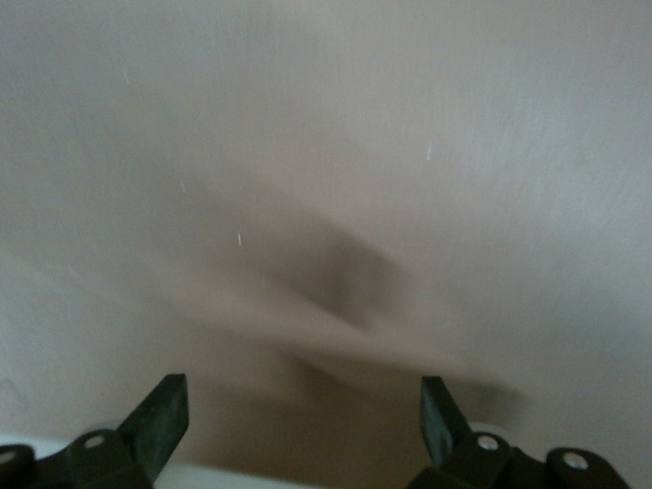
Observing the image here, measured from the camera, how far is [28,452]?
0.102m

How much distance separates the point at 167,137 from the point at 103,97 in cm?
3.2

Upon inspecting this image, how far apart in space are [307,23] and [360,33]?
2.1 cm

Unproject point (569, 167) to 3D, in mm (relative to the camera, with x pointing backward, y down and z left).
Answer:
(-164, -34, -101)

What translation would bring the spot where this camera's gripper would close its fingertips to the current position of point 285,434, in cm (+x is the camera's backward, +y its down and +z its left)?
(-6.1, 4.4, 1.5)

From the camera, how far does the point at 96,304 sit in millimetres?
207

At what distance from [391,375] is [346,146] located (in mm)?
119

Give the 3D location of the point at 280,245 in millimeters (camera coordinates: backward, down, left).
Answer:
(-187, -2, 23)

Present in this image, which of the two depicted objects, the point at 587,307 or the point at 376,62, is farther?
the point at 587,307

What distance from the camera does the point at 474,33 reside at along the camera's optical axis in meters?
0.151

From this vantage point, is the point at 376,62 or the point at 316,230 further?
the point at 316,230

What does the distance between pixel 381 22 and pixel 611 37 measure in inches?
3.40

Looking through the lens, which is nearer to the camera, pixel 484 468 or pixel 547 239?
pixel 484 468

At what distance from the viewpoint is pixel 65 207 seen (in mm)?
190

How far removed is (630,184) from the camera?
0.164 meters

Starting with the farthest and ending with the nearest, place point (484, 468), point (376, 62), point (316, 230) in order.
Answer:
point (316, 230)
point (376, 62)
point (484, 468)

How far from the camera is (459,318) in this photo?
192 millimetres

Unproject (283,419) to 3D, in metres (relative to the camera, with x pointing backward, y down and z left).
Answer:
(-0.222, 0.096, 0.026)

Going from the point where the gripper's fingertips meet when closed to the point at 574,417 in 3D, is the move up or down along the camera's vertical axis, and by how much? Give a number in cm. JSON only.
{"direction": "down", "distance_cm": 2.6}

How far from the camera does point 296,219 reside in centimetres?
18.2

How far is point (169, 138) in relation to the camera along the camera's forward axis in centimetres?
17.4

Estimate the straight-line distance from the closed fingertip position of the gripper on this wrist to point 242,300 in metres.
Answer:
0.060

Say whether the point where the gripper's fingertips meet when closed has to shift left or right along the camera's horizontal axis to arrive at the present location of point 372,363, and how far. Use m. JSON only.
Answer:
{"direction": "right", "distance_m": 0.033}

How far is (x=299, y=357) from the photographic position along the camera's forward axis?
0.679ft

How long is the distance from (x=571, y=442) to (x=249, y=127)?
0.231m

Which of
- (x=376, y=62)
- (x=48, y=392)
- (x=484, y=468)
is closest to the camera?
(x=484, y=468)

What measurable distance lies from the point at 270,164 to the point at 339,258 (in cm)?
5.3
